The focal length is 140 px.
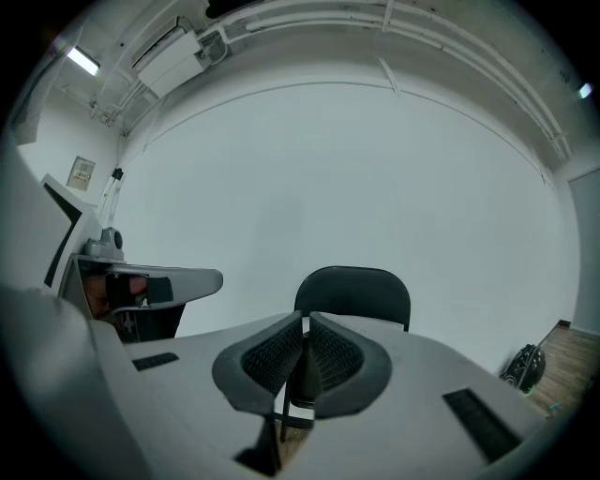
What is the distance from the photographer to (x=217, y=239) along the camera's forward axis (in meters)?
0.571

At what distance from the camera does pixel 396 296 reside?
1.413 feet

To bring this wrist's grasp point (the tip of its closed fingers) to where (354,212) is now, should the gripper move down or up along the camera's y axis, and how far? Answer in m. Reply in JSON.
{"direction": "up", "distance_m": 0.152}

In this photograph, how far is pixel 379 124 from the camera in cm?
51.6

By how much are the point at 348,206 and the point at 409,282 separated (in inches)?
14.40

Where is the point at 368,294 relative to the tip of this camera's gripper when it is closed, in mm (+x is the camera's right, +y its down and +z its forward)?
(242, 141, 341)

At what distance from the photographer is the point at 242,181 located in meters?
0.578

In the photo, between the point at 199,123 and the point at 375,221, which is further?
the point at 199,123

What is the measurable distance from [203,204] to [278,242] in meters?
0.433

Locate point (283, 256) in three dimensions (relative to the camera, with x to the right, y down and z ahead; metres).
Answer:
(-0.066, 0.065, 0.522)

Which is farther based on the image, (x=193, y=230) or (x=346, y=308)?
(x=193, y=230)

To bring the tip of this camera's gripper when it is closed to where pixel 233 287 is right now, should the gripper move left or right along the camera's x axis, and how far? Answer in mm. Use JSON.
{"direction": "left", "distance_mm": 274}

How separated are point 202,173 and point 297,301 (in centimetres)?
77.2

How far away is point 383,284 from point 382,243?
147 millimetres

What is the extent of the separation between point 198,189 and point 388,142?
0.946 metres

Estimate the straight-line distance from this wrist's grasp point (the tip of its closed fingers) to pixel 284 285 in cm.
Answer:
42.5

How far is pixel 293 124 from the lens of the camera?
57.3cm

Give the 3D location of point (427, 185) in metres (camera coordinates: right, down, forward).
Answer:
(0.535, -0.229, 0.459)

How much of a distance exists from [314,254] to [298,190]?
25.4 cm

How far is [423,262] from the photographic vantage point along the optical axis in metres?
0.435

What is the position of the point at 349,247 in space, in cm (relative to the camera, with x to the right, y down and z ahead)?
(17.0, 3.2, 48.9)

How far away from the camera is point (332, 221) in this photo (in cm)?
50.7

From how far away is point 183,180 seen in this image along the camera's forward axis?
641 mm

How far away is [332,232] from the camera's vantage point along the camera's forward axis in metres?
0.504
